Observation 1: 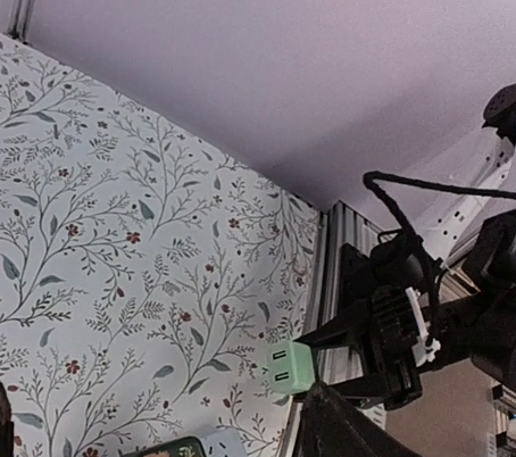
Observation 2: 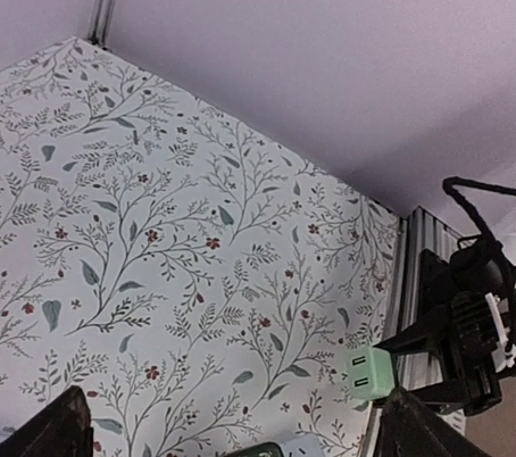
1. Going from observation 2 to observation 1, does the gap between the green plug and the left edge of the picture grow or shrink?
shrink
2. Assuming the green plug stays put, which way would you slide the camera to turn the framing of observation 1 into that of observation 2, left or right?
left
